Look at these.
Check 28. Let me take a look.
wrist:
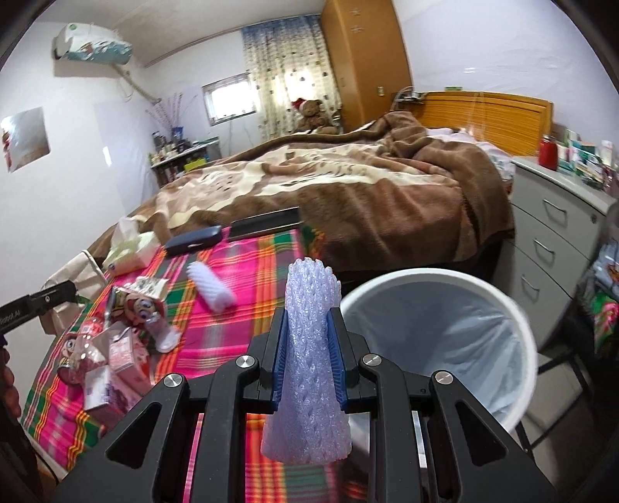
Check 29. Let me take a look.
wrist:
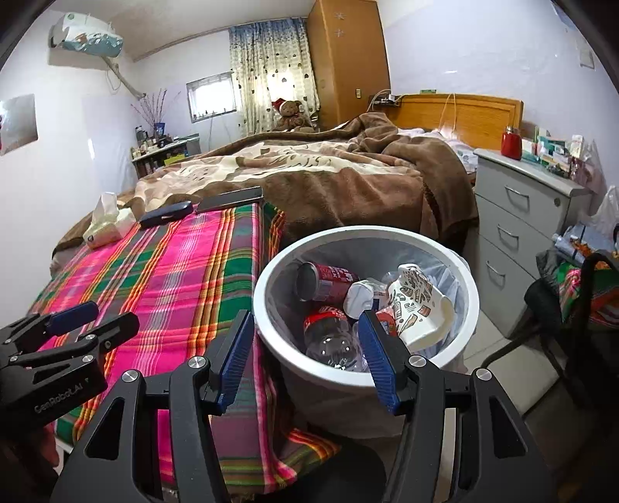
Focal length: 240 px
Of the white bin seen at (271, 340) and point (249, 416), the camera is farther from the white bin seen at (271, 340).
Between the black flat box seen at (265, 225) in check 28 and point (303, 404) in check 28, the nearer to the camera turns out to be point (303, 404) in check 28.
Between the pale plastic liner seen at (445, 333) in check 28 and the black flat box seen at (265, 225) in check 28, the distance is 38.5 cm.
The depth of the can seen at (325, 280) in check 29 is 29.0 cm.
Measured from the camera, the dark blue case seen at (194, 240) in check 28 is 46.9 cm away.
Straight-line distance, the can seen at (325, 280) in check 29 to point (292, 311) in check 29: 6.1 cm.
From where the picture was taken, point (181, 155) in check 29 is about 213.5 cm away.
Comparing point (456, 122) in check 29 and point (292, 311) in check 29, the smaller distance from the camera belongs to point (292, 311) in check 29.
